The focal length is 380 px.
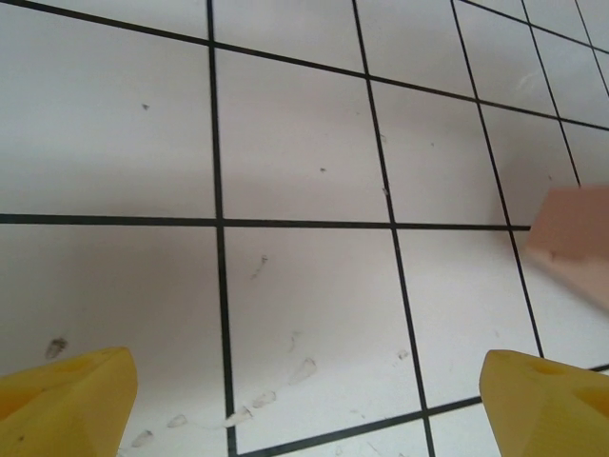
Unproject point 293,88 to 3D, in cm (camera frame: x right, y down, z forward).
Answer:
(-0.5, -8.1, 21.5)

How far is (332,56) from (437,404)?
210 millimetres

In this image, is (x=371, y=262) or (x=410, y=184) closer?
(x=371, y=262)

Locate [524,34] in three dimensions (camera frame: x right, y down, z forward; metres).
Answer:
(0.203, -0.179, 0.341)

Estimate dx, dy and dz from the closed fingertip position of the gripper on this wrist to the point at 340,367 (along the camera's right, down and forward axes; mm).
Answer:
(17, 31, 86)

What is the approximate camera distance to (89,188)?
0.156 metres

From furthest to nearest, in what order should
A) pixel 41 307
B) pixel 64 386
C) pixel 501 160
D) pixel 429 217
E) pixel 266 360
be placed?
1. pixel 501 160
2. pixel 429 217
3. pixel 266 360
4. pixel 41 307
5. pixel 64 386

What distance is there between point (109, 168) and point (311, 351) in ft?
0.400

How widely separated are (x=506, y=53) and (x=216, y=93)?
10.44 inches

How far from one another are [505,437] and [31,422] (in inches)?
3.69

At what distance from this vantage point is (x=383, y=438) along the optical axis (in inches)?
7.01

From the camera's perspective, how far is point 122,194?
0.528 feet

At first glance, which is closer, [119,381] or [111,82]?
[119,381]

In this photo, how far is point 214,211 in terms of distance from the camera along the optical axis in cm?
17.6

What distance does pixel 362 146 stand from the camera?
8.80 inches

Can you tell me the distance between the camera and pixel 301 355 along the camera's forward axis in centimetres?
17.3

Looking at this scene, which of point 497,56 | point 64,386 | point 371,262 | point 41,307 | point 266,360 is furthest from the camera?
point 497,56

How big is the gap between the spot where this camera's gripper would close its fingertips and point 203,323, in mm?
80

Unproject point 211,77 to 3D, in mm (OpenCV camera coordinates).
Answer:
(-47, -80, 195)

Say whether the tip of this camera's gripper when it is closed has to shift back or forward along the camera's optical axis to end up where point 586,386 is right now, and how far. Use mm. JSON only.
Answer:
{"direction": "back", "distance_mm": 22}

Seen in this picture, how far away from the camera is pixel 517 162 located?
0.282 m

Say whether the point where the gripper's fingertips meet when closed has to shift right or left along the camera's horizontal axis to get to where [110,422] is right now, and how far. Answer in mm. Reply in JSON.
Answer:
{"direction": "left", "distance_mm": 45}

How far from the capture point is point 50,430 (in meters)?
0.065

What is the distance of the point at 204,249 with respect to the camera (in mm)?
169

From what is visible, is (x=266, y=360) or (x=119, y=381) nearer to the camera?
(x=119, y=381)

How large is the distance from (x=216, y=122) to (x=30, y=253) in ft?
0.325

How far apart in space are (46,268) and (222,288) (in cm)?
6.8
